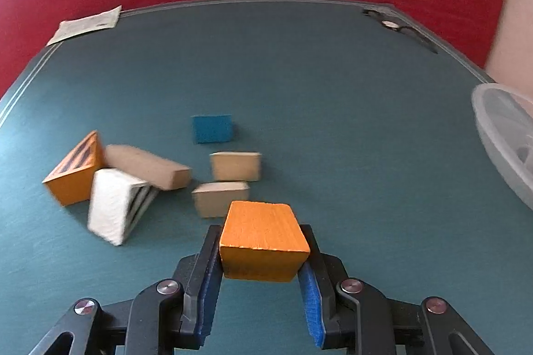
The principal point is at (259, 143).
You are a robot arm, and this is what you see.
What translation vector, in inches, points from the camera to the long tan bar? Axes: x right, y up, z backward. [-2.7, -0.2, -6.5]
